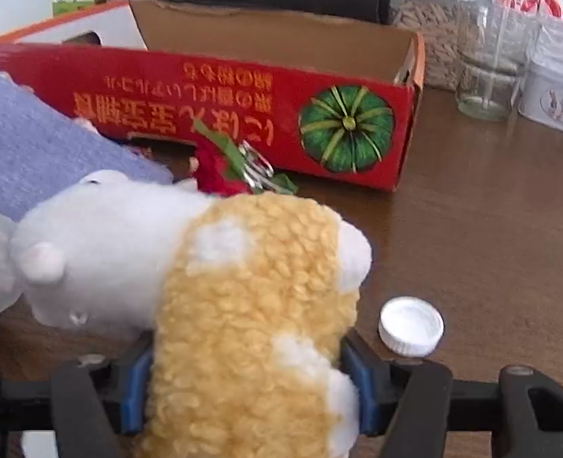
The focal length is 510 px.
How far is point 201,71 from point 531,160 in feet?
0.967

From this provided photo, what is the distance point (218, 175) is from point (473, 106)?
32.2 cm

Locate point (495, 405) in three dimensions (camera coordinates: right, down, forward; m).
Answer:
(0.041, 0.033, 0.086)

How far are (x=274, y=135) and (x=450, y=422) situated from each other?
10.05 inches

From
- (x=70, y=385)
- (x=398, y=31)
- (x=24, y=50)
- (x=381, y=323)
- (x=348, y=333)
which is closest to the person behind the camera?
(x=70, y=385)

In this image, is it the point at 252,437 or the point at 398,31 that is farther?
the point at 398,31

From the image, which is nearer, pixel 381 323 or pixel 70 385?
pixel 70 385

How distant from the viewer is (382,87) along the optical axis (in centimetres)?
28.8

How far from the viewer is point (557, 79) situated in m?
0.466

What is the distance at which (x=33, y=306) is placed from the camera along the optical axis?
0.452ft

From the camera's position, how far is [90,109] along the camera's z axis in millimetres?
348

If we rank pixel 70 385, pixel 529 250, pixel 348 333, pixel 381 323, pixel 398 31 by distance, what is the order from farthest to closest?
1. pixel 398 31
2. pixel 529 250
3. pixel 381 323
4. pixel 348 333
5. pixel 70 385

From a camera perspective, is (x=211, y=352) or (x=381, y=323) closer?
(x=211, y=352)

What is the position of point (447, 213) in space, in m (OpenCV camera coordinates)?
(0.110, -0.010, 0.325)

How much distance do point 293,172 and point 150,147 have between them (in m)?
0.110

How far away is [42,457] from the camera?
15.4 cm

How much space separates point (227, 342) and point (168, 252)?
36 mm

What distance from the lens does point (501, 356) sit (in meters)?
0.224

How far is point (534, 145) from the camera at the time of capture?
1.443 feet

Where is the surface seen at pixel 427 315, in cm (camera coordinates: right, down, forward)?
(7.0, 4.1, 23.3)

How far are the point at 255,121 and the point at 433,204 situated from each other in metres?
0.132

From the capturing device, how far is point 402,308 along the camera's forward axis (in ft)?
0.773

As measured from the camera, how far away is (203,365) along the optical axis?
10.3 cm
